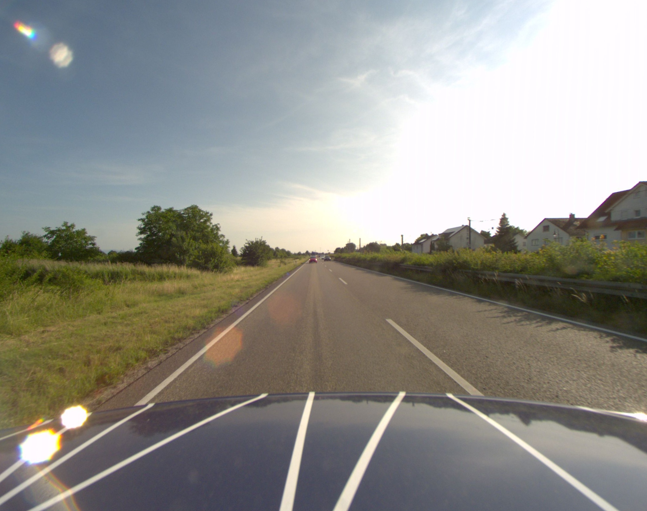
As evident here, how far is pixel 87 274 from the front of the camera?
18.3 metres

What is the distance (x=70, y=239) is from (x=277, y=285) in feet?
120

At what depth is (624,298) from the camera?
580cm

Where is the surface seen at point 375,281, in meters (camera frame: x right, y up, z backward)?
(3.03, -1.56, -16.10)

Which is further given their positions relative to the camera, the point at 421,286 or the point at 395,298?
the point at 421,286

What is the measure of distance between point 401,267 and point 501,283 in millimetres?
10499

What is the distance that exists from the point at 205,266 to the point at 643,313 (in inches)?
1236

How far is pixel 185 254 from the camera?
32.2 m

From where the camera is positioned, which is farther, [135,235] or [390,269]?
[135,235]

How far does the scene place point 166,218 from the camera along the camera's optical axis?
36.3 m

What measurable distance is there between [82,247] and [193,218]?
15.2 m

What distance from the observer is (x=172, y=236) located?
36300 millimetres

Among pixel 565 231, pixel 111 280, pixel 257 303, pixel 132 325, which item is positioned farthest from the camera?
pixel 565 231

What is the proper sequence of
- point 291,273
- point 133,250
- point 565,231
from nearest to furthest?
point 291,273 → point 133,250 → point 565,231

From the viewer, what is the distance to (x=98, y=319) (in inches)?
320

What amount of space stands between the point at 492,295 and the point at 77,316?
12920 millimetres

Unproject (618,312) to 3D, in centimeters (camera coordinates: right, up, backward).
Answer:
(631, -122, -603)

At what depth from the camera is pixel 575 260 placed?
827 cm

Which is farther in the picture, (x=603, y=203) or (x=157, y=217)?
(x=603, y=203)

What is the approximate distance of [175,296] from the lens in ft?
43.8

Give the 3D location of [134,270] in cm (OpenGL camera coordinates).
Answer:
(-1520, -119, -2072)

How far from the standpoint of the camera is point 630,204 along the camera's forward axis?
36.9 m

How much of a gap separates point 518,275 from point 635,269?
8.18ft
